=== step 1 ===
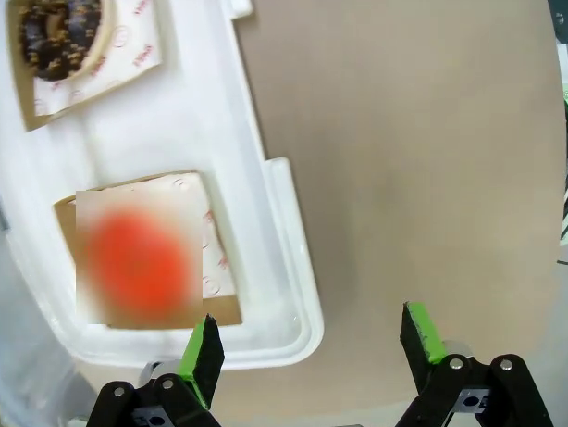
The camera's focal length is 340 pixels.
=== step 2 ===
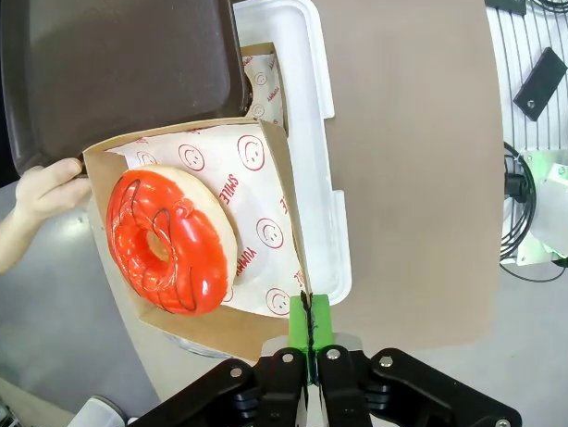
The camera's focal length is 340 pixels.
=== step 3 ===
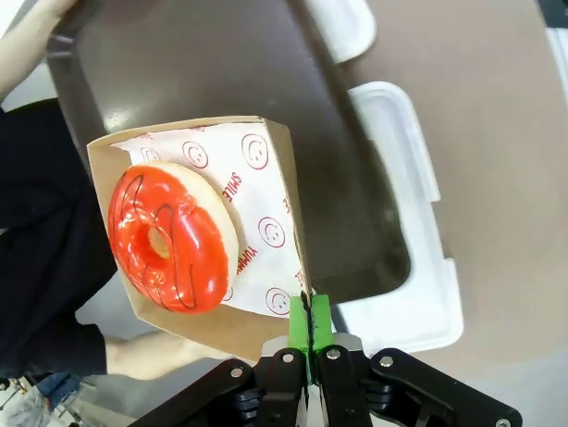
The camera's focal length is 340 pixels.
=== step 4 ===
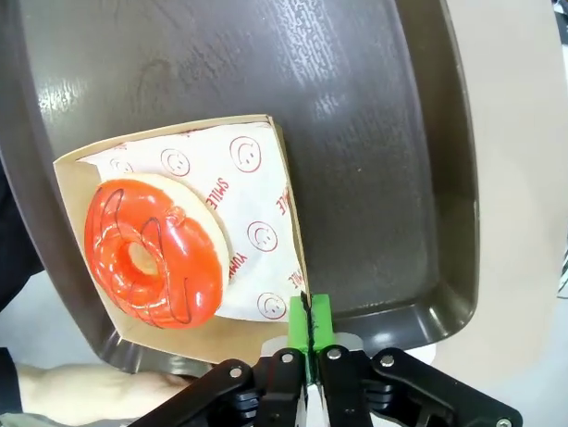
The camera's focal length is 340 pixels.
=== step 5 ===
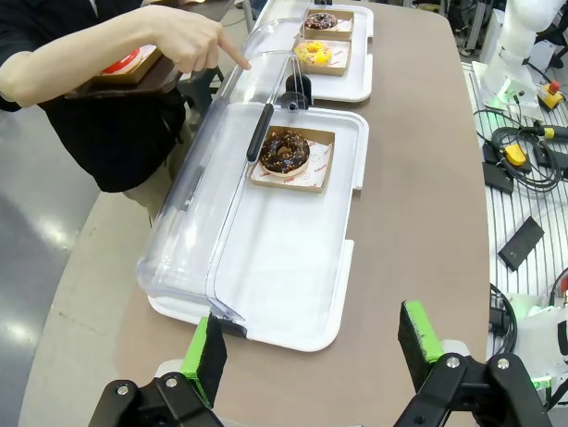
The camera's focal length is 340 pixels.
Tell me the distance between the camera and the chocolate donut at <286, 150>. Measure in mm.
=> 609 millimetres
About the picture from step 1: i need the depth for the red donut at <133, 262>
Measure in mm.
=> 246 millimetres
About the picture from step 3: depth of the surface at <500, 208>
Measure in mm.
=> 432 millimetres
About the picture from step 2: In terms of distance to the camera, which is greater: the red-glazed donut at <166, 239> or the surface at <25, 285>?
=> The surface at <25, 285>
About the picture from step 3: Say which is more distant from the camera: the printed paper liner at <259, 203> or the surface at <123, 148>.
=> The surface at <123, 148>
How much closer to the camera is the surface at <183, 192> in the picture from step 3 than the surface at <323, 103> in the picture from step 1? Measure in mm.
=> 73 millimetres
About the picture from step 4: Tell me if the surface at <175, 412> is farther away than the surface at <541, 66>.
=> No
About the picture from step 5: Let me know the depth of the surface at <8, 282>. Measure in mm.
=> 1577 millimetres
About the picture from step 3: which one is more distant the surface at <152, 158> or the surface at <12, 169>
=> The surface at <12, 169>
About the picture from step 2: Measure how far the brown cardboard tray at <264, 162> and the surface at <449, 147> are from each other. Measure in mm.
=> 373 millimetres
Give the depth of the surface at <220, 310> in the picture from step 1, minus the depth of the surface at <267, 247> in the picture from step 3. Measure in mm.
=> 117 millimetres
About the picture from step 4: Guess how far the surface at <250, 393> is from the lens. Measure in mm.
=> 93 millimetres
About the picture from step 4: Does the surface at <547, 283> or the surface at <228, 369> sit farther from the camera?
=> The surface at <547, 283>
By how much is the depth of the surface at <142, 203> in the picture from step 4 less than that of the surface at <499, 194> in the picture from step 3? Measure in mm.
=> 264 millimetres
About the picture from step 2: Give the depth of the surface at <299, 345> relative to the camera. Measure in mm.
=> 117 millimetres
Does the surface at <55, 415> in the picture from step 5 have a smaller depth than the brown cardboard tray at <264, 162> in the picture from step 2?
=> No
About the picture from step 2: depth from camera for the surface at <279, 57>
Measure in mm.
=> 419 millimetres
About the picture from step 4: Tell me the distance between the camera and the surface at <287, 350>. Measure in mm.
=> 110 millimetres
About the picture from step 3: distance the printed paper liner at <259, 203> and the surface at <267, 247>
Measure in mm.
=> 24 millimetres
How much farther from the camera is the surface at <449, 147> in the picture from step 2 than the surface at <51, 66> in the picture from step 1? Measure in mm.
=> 230 millimetres
